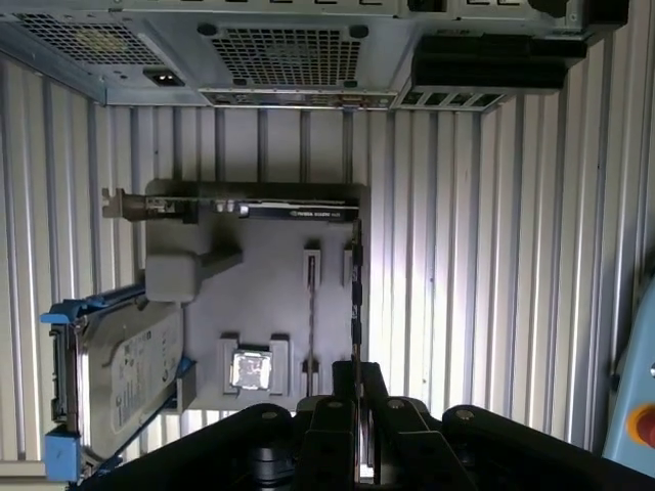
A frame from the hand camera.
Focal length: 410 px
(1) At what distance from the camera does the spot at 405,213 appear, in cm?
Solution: Looks like 37.5cm.
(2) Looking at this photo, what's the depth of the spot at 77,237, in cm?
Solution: Its depth is about 37.7cm.
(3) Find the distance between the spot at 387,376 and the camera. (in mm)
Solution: 387mm or so.
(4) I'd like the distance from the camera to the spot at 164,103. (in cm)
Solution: Around 36.1cm.
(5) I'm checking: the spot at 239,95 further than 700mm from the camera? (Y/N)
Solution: N
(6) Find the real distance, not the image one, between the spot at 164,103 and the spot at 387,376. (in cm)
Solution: Close to 32.6cm.
